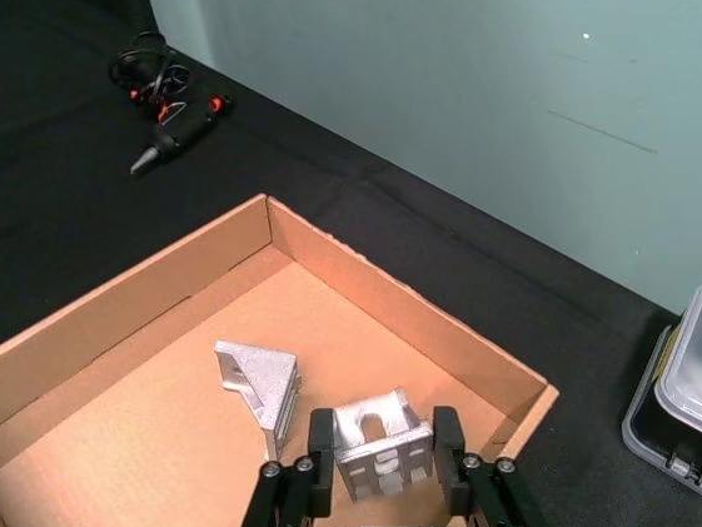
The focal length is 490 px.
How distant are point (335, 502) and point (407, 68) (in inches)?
23.63

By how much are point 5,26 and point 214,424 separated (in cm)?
58.5

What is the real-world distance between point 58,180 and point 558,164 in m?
0.532

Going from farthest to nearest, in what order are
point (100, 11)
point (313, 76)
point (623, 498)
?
point (313, 76) → point (100, 11) → point (623, 498)

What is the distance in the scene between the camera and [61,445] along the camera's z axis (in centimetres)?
23.3

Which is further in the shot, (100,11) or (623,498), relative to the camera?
(100,11)

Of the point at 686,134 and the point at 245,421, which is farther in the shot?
the point at 686,134

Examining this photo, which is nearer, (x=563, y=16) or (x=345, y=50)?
(x=563, y=16)

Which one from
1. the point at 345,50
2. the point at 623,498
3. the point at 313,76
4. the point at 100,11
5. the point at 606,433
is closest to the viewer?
the point at 623,498

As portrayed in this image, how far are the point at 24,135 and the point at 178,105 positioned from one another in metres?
0.137

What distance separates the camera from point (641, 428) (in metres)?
0.235

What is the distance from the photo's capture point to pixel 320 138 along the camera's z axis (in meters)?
0.424

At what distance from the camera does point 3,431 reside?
23.6 centimetres

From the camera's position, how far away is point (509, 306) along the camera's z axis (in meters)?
0.306

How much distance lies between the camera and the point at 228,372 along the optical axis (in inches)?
9.74

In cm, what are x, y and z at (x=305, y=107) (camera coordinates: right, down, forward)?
(-8.2, -28.5, 89.1)

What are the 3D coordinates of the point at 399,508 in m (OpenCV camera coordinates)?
(0.022, 0.109, 0.220)

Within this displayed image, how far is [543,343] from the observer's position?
11.29 inches

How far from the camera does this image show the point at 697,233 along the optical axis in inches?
20.87

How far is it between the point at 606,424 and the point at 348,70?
650 mm

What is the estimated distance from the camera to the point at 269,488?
0.129 meters

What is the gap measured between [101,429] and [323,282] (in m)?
0.144

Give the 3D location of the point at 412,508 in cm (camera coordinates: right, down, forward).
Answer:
(2.7, 10.9, 22.1)
